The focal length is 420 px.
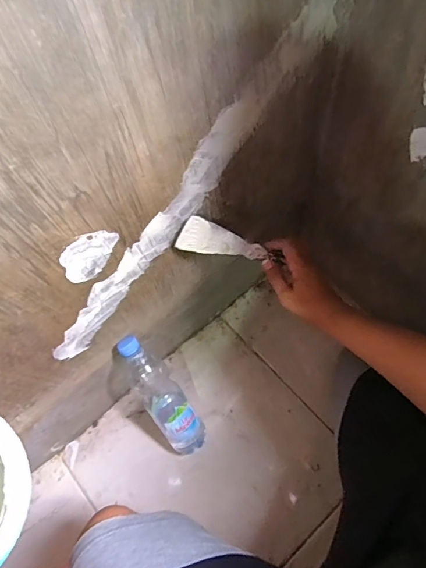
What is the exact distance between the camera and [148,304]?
644mm

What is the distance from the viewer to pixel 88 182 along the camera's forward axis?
393mm

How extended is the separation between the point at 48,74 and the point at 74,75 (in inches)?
0.82

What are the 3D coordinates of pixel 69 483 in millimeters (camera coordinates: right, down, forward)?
(-259, 361, 762)

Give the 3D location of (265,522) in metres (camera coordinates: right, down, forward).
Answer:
(0.089, 0.406, 0.717)

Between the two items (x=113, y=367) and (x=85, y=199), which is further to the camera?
(x=113, y=367)

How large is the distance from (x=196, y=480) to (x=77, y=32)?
2.297 ft

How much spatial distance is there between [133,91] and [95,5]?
0.076 m

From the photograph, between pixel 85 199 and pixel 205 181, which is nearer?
pixel 85 199

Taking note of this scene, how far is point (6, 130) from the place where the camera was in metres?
0.304

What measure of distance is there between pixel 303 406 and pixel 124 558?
419 millimetres

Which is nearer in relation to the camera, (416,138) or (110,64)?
(110,64)

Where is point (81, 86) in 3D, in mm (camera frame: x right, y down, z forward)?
(-100, -150, 320)

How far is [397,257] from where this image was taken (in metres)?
0.674

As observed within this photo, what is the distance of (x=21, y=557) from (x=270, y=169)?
2.455ft

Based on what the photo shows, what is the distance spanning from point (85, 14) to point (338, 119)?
402 mm

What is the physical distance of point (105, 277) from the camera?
51.0cm

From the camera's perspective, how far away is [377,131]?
55.0cm

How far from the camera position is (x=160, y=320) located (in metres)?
0.730

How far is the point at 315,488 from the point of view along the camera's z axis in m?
0.725

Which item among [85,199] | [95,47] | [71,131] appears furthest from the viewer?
[85,199]

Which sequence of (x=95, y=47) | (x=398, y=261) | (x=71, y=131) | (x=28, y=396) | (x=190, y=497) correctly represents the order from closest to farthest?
(x=95, y=47) → (x=71, y=131) → (x=28, y=396) → (x=398, y=261) → (x=190, y=497)

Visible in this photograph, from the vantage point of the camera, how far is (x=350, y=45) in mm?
491
